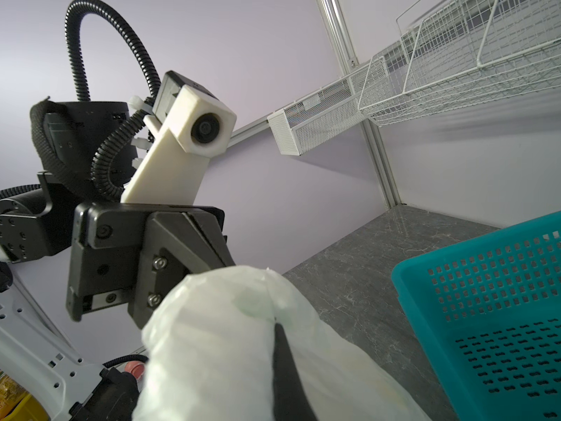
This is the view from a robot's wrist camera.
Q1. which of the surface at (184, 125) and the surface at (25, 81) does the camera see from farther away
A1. surface at (25, 81)

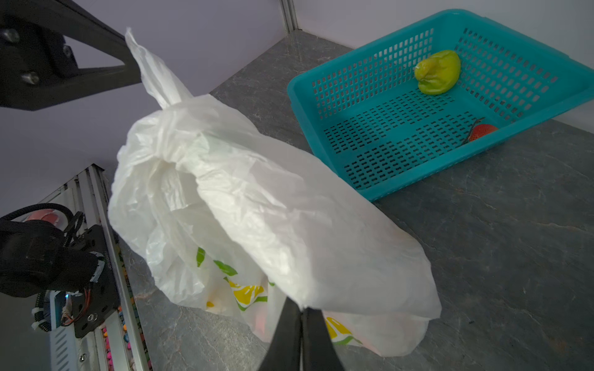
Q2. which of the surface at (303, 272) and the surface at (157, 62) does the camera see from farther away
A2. surface at (157, 62)

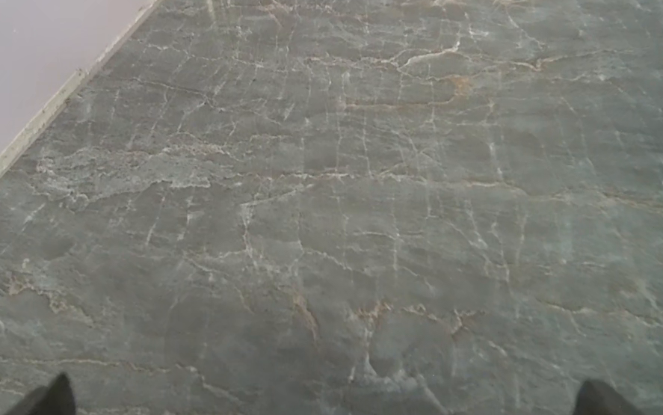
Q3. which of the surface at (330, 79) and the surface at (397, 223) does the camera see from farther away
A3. surface at (330, 79)

